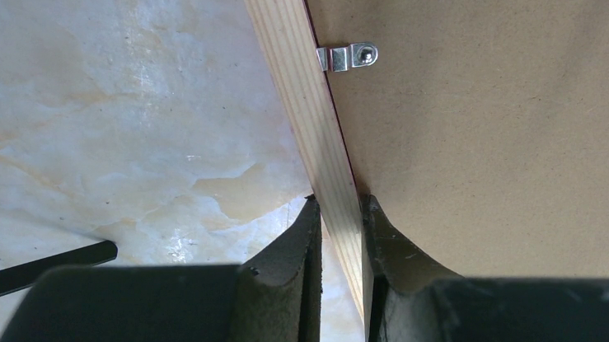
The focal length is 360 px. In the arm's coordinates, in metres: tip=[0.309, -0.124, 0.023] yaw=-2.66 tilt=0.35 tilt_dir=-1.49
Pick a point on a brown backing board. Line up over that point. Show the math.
Brown backing board: at (514, 110)
Going straight down, the gripper lands at: (344, 202)
Gap right in the image ≈ 0.068 m
Gap up in the image ≈ 0.038 m
Image right, in the arm's axes = (cos(yaw), sin(yaw)) = (cos(-2.66), sin(-2.66)) = (-0.886, -0.463)
Image up, in the arm's axes = (-sin(yaw), cos(yaw)) = (0.463, -0.886)
Move = gap right × image right + gap up × image up = 0.068 × (-0.886, -0.463) + 0.038 × (0.463, -0.886) = (-0.043, -0.065) m
New position = tip + move = (0.309, -0.124) + (-0.043, -0.065) = (0.266, -0.189) m
Distance to move = √((-0.043)² + (-0.065)²) = 0.078 m
Lined up to begin with (within 0.02 m)? 0.078 ≥ 0.02, so no
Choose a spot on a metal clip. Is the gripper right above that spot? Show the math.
Metal clip: at (337, 59)
Going straight down, the gripper lands at: (344, 202)
Gap right in the image ≈ -0.002 m
Gap up in the image ≈ 0.060 m
Image right, in the arm's axes = (cos(yaw), sin(yaw)) = (cos(-2.66), sin(-2.66)) = (-0.886, -0.463)
Image up, in the arm's axes = (-sin(yaw), cos(yaw)) = (0.463, -0.886)
Move = gap right × image right + gap up × image up = -0.002 × (-0.886, -0.463) + 0.060 × (0.463, -0.886) = (0.030, -0.052) m
New position = tip + move = (0.309, -0.124) + (0.030, -0.052) = (0.339, -0.176) m
Distance to move = √(0.030² + (-0.052)²) = 0.060 m
Lined up (within 0.02 m)? 0.060 ≥ 0.02, so no
